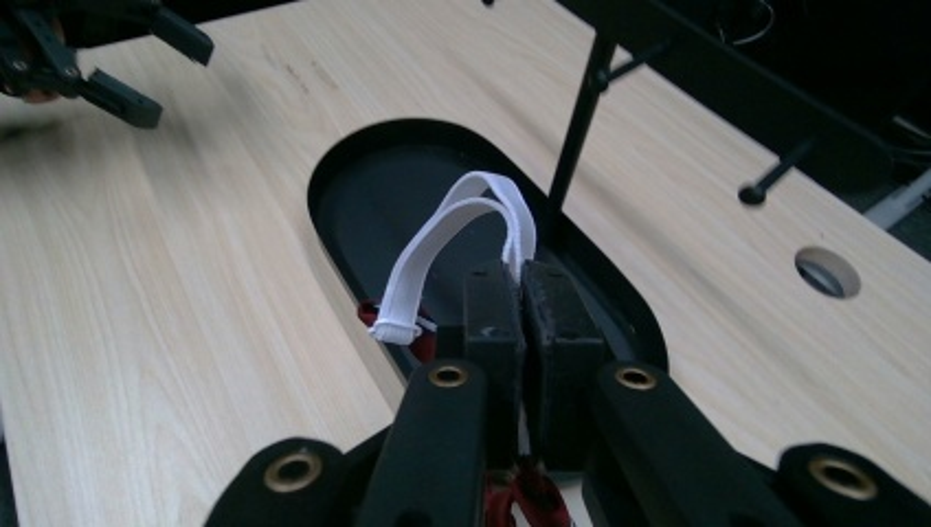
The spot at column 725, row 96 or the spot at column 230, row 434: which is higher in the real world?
The spot at column 725, row 96

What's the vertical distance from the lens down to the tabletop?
Roughly 28.5 cm

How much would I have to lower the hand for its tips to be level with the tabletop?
Roughly 19.0 cm

